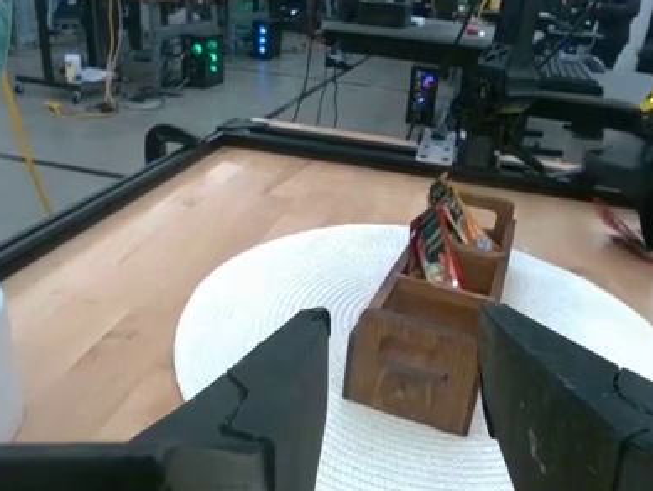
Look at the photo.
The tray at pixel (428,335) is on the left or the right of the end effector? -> right
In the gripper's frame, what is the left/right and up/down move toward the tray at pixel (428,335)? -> right: 3.5cm, down: 10.9cm
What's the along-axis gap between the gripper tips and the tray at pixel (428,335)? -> 17.3cm
